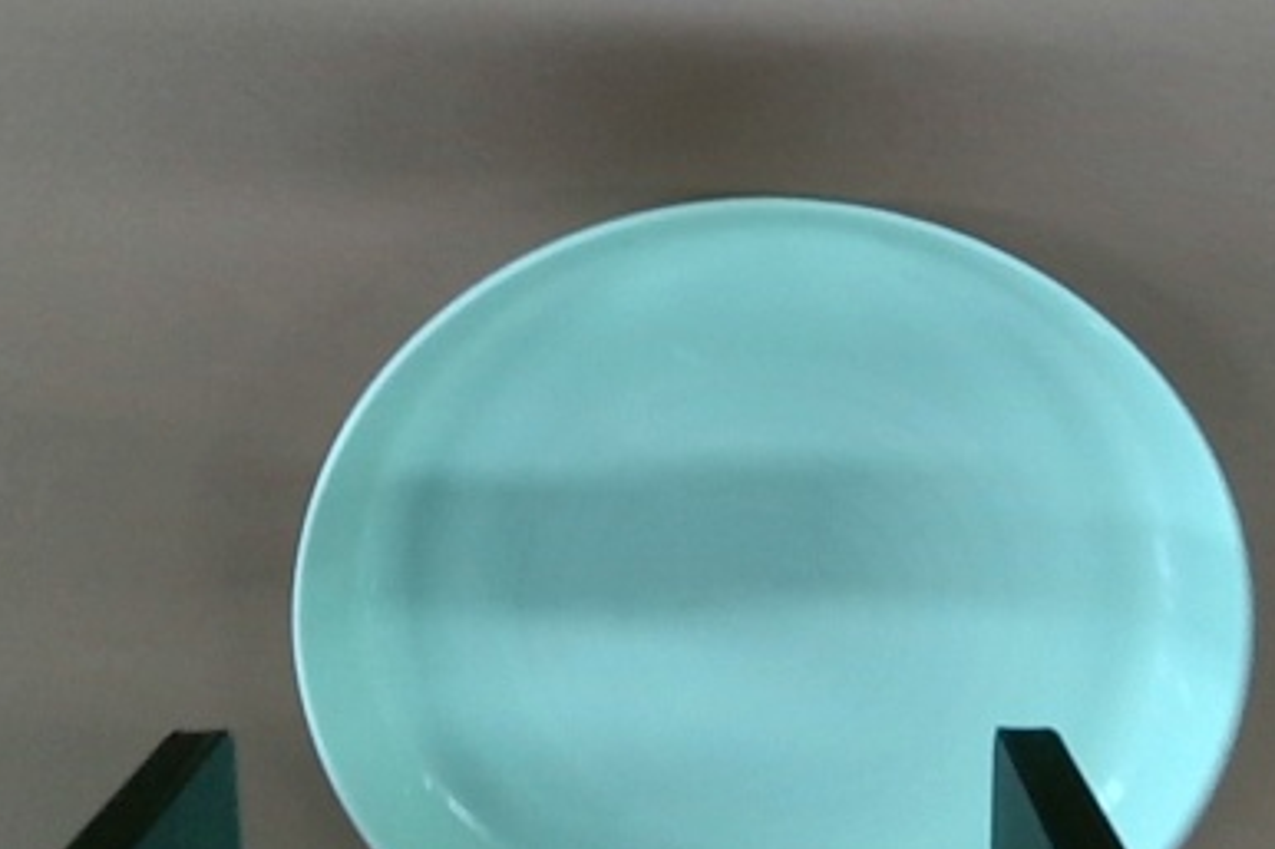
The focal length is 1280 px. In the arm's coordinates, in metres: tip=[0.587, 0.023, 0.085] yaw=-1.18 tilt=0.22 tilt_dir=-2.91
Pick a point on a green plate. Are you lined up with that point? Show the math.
Green plate: at (741, 507)
Going straight down, the gripper lands at: (661, 446)
Gap right in the image ≈ 0.015 m
Gap up in the image ≈ -0.013 m
Image right, in the arm's axes = (cos(yaw), sin(yaw)) = (cos(-1.18), sin(-1.18)) = (0.381, -0.925)
Image up, in the arm's axes = (-sin(yaw), cos(yaw)) = (0.925, 0.381)
Move = gap right × image right + gap up × image up = 0.015 × (0.381, -0.925) + (-0.013) × (0.925, 0.381) = (-0.006, -0.019) m
Target = tip + move = (0.587, 0.023) + (-0.006, -0.019) = (0.581, 0.004) m
Distance to move = √((-0.006)² + (-0.019)²) = 0.01992 m
Lined up (within 0.02 m)? 0.01992 < 0.02, so yes
